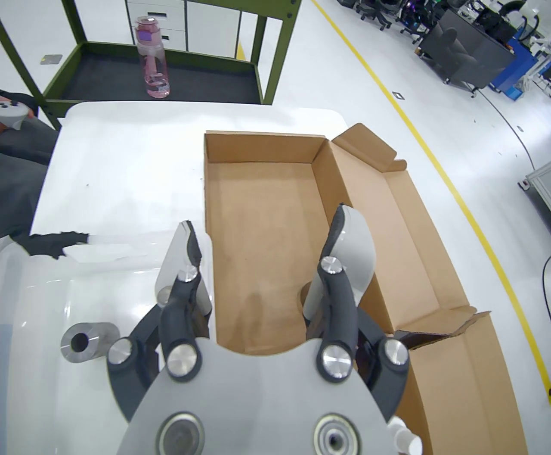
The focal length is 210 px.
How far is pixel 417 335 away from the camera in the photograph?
0.766 ft

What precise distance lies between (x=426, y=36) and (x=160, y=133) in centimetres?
409.9

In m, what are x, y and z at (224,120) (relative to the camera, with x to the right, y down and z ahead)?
(-0.095, -0.208, 0.432)

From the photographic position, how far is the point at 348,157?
387mm

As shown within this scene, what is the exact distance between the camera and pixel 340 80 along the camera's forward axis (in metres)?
1.832

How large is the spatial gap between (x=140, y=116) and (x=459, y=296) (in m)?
0.712

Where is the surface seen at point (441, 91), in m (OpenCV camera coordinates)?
(2.149, -1.599, 2.376)

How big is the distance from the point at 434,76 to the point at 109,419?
156.86 inches

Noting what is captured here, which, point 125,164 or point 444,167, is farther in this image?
point 444,167

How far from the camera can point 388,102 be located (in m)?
1.850

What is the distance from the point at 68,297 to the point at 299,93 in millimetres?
1806

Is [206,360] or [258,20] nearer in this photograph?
[206,360]

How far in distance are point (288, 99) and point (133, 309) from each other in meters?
1.668

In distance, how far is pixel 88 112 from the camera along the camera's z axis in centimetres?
37.8

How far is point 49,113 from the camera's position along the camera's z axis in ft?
1.796

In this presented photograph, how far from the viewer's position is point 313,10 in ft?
8.485

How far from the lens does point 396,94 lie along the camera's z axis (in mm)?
1976

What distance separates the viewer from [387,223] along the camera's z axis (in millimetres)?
364

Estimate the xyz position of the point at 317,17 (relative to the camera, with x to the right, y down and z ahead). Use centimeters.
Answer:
(62.1, -260.3, 248.5)

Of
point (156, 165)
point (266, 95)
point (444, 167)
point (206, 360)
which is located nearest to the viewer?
point (206, 360)

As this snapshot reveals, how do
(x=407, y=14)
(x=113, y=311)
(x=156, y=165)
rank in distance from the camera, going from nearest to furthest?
1. (x=113, y=311)
2. (x=156, y=165)
3. (x=407, y=14)

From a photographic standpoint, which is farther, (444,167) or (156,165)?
(444,167)

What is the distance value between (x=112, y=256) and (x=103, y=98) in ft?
2.257
